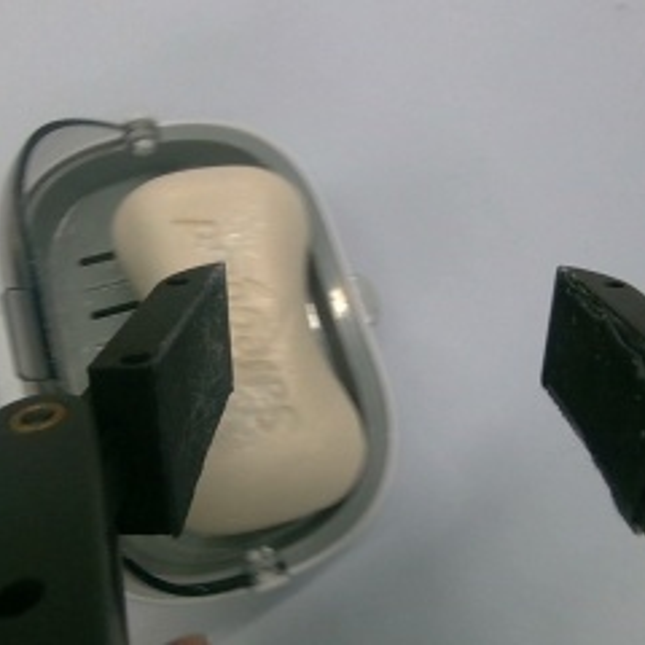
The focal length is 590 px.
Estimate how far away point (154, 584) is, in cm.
14.5
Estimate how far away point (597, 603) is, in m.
0.179
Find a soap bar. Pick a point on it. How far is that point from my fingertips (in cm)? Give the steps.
Where the fingertips would meet: pixel (378, 297), depth ≈ 10.8 cm
Soap bar: pixel (202, 216), depth ≈ 14.7 cm
Ahead = object depth - fingertip depth = 14.7 - 10.8 = 3.9 cm
Right of the fingertips ≈ -4.2 cm
Down from the fingertips ≈ -2.2 cm
Total distance = √(ahead² + right² + down²) = √(3.9² + (-4.2)² + (-2.2)²) = 6.1 cm
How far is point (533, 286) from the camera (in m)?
0.204
